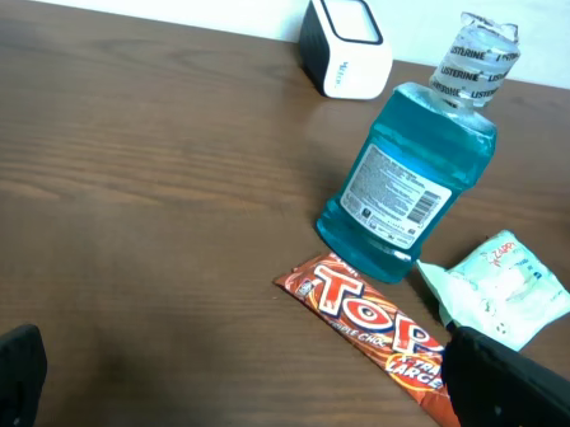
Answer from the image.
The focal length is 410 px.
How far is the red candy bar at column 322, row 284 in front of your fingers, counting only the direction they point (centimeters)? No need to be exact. 15 cm in the pointing direction.
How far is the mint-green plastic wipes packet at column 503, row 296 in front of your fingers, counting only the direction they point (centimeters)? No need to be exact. 16 cm in the pointing direction.
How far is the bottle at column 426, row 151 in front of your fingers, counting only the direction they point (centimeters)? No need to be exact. 16 cm in the pointing direction.
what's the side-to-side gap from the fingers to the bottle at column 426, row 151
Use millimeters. Roughly 109 mm to the right.
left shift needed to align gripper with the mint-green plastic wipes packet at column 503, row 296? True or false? False.
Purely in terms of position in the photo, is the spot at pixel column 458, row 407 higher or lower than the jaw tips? In the photo, the spot at pixel column 458, row 407 appears lower than the jaw tips.
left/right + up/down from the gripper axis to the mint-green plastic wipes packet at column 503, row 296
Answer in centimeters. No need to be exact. Go 18 cm to the right and 11 cm down.
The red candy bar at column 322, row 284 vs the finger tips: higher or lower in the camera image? In the camera image, the red candy bar at column 322, row 284 appears higher than the finger tips.
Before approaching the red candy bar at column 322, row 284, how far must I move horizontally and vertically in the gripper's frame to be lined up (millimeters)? Aligning the claw with the red candy bar at column 322, row 284 in gripper coordinates takes 53 mm to the right and 95 mm down.
